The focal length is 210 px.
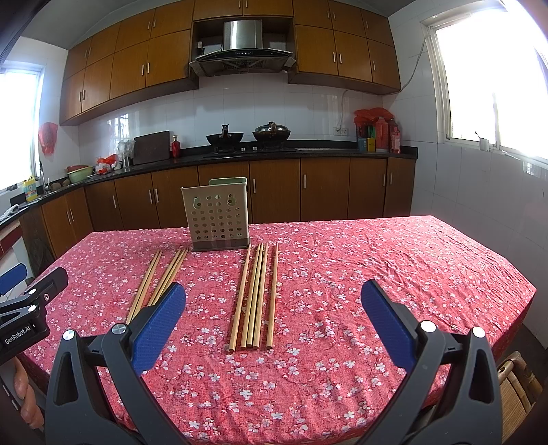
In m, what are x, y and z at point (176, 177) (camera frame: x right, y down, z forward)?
(-0.713, -0.332, 1.423)

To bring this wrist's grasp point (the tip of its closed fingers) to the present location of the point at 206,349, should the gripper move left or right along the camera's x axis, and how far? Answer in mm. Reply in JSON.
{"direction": "left", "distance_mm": 81}

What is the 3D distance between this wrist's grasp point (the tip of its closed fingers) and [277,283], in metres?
0.213

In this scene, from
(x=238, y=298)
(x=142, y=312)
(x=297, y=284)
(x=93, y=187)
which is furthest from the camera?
(x=93, y=187)

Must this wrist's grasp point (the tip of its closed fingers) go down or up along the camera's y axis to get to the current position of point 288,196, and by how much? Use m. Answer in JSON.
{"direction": "up", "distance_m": 0.236}

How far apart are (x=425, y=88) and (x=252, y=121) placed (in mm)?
1712

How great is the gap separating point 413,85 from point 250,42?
1.557 m

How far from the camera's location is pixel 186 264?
15.34 inches

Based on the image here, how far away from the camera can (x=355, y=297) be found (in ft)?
0.947

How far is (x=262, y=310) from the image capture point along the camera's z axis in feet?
0.908

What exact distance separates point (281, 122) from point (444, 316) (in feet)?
6.692

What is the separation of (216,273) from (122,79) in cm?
203.0

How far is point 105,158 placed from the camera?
1.727 metres

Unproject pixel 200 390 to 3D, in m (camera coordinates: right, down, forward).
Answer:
(-0.075, 0.172, 0.156)

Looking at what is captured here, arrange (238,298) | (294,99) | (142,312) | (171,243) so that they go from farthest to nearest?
(294,99)
(171,243)
(238,298)
(142,312)

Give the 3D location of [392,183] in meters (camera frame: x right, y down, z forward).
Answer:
(1.068, -0.347, 1.672)

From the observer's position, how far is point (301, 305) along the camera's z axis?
0.934 ft

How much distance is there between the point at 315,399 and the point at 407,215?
6.983ft

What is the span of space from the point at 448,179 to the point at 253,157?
1.593m

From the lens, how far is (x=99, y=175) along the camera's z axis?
1.481m

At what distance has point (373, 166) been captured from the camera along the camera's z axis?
1.599m

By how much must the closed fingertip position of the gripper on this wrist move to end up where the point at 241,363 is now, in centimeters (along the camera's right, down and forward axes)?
(-3.7, 12.0, 6.6)

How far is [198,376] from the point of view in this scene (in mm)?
173

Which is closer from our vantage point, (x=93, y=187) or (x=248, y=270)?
(x=248, y=270)

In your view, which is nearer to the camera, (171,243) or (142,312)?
(142,312)

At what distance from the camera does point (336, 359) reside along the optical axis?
19.5cm

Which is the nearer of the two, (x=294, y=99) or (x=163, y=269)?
(x=163, y=269)
